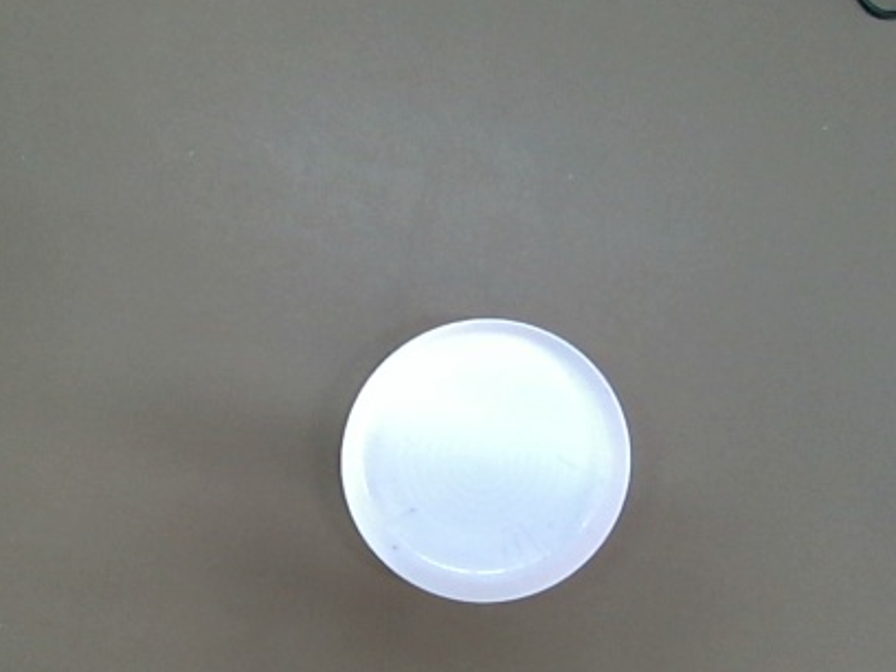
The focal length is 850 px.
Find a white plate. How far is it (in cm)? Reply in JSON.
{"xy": [486, 444], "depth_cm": 55.7}
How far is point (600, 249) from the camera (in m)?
0.541
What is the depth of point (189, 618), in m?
0.588
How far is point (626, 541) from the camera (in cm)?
57.0
